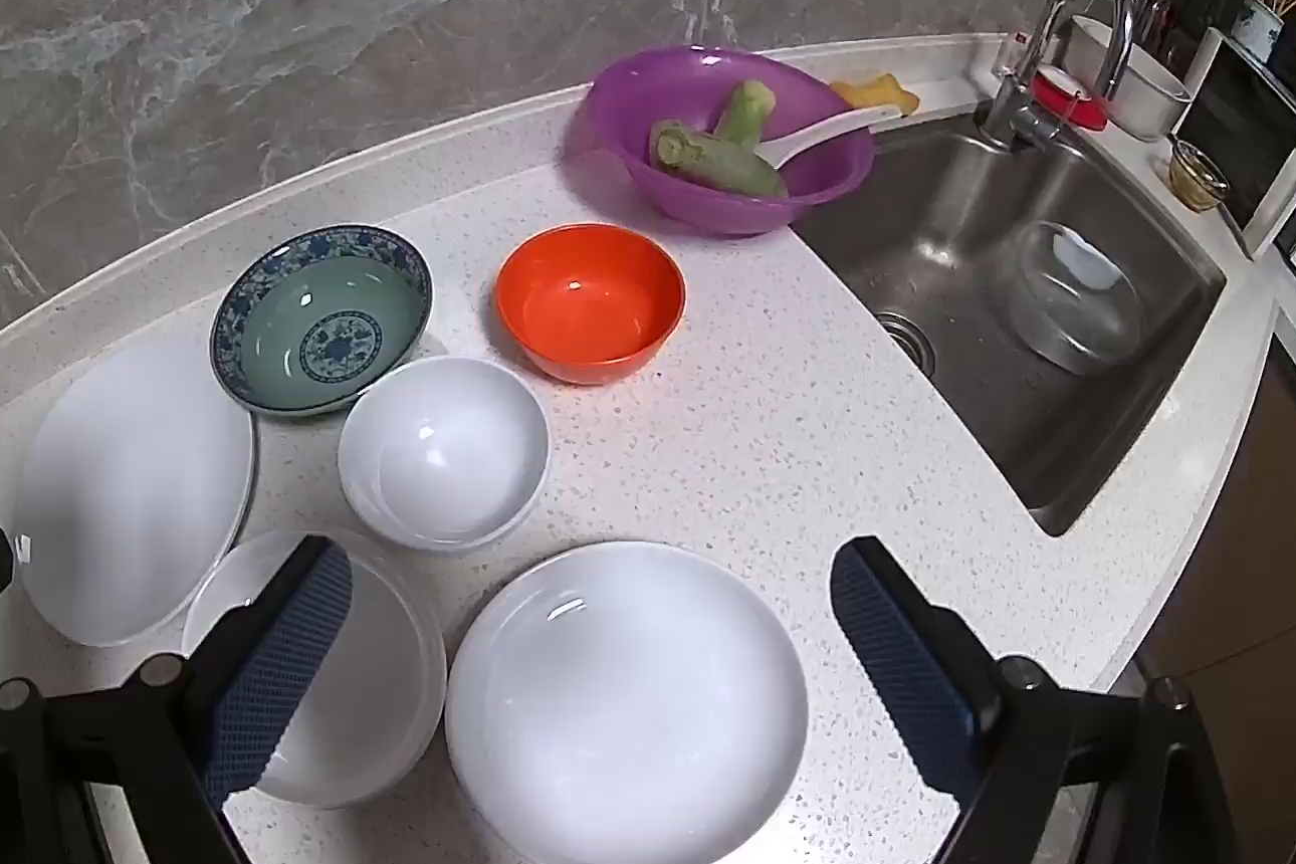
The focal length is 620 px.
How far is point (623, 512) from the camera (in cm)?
33.2
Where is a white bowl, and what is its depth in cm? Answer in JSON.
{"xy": [444, 446], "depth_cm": 34.9}
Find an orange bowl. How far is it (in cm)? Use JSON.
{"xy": [589, 296], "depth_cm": 41.3}
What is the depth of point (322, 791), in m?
0.234
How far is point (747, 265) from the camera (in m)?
0.447
